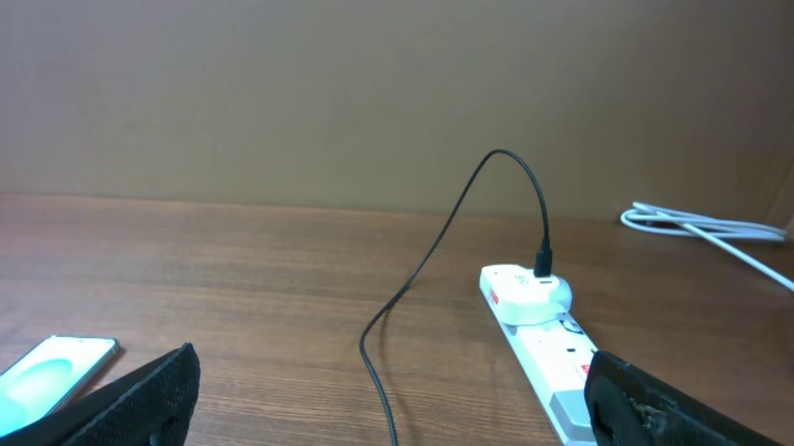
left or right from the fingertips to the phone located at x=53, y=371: left
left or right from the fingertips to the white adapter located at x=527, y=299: right
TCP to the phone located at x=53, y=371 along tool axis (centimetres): 17
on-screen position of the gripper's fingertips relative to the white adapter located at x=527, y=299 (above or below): below
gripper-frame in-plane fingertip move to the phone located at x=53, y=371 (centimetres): left 27; down 17
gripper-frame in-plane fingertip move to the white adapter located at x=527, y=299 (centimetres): right 12; down 13
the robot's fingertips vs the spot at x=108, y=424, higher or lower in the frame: higher
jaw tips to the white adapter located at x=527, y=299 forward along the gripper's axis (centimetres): 22
